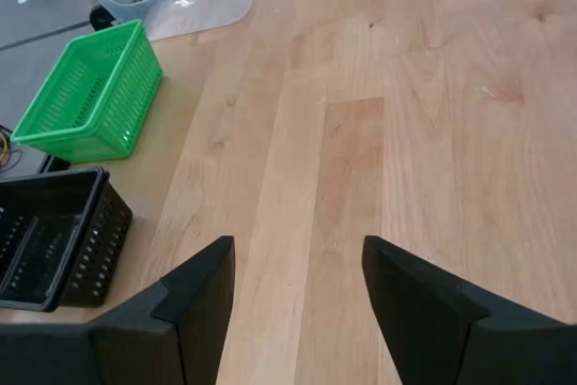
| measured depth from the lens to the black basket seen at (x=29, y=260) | 33 centimeters |
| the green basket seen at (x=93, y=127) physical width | 12 centimeters |
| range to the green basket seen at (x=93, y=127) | 31 centimeters |
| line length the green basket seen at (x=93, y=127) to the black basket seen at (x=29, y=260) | 14 centimeters |
